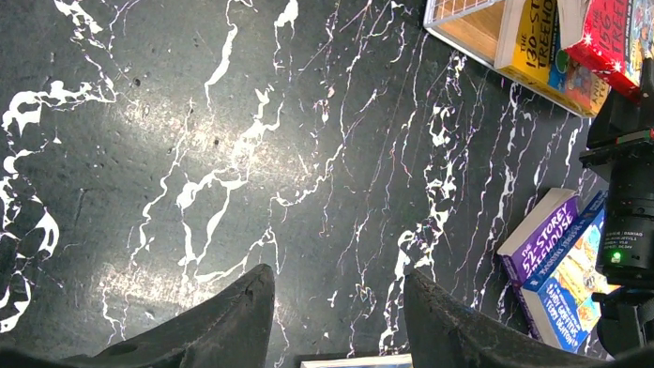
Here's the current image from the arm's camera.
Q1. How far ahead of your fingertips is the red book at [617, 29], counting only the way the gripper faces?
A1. 29.2 cm

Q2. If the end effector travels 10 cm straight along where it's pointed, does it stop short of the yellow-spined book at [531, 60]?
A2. Yes

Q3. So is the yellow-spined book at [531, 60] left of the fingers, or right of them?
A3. Right

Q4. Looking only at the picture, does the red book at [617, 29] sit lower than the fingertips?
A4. No

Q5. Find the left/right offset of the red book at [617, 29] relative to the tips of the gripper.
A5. Right by 25.4 cm

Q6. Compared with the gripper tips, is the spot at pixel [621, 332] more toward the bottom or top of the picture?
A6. Bottom

